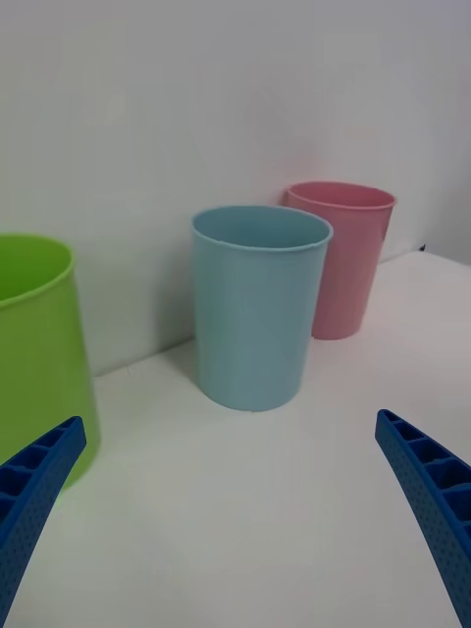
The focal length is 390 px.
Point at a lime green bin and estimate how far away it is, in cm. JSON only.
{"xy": [35, 343], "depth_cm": 29.8}
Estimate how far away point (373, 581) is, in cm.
31.8
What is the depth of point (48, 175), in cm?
40.1
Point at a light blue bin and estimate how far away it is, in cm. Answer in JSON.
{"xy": [257, 310], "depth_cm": 41.9}
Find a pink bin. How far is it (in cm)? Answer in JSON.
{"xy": [343, 255], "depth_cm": 56.3}
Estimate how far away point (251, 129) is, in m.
0.530
